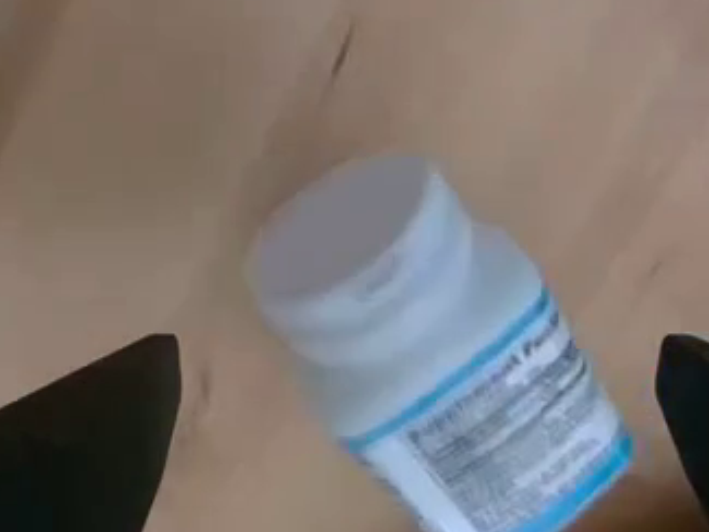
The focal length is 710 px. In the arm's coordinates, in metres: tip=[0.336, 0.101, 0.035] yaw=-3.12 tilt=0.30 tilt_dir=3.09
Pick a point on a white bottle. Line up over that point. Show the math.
White bottle: at (402, 297)
Going straight down, the gripper lands at: (430, 360)
Offset right in the picture ≈ -0.001 m
Offset up in the picture ≈ 0.006 m
Picture right, in the arm's axes = (cos(yaw), sin(yaw)) = (cos(-3.12), sin(-3.12)) = (-1.000, -0.022)
Picture up, in the arm's axes = (-sin(yaw), cos(yaw)) = (0.022, -1.000)
Move = offset right × picture right + offset up × picture up = -0.001 × (-1.000, -0.022) + 0.006 × (0.022, -1.000) = (0.001, -0.006) m
Target = tip + move = (0.336, 0.101) + (0.001, -0.006) = (0.337, 0.095) m
Distance to move = √(0.001² + (-0.006)²) = 0.006 m
Already lined up (within 0.02 m)? 0.006 < 0.02, so yes
